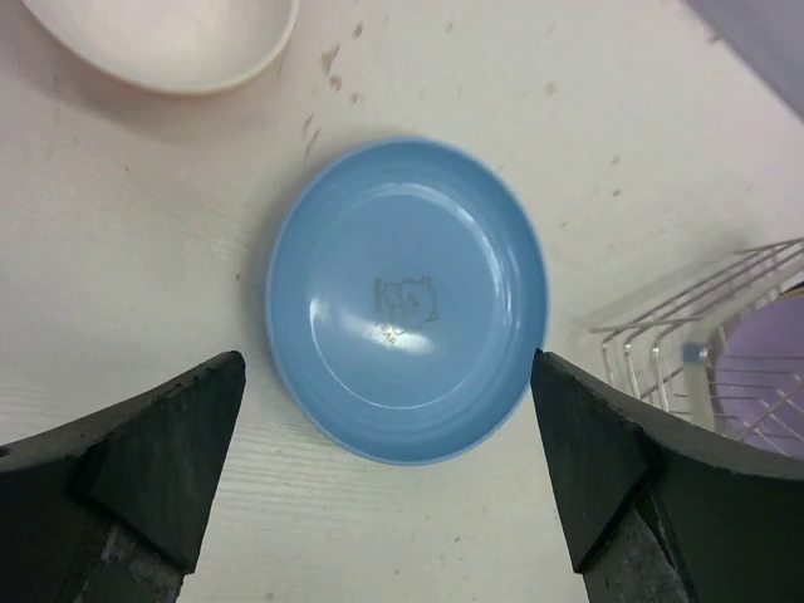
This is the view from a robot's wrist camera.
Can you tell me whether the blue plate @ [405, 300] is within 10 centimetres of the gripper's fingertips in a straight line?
No

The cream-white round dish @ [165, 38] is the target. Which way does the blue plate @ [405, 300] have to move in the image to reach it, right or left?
left

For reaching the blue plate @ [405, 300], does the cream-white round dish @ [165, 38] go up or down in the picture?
down

